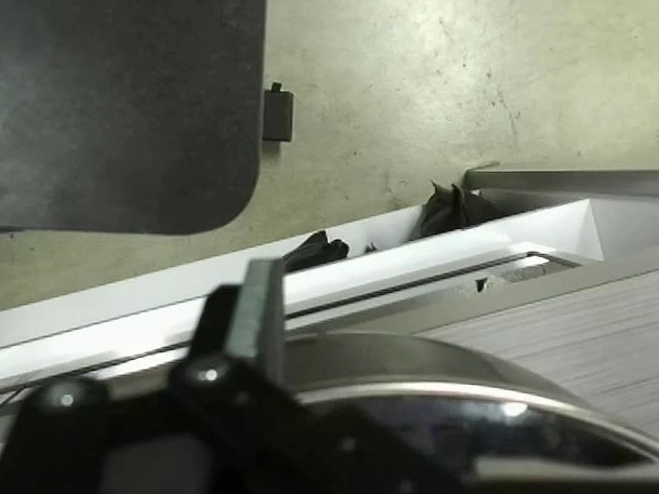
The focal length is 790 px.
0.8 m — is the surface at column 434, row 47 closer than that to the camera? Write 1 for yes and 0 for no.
0

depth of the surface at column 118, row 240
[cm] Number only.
133.6

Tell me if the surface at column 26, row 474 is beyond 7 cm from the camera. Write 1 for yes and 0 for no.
1

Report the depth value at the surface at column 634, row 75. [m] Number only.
1.357

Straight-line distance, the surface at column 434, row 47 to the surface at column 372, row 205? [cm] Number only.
29.2

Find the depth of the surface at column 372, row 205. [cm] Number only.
135.5

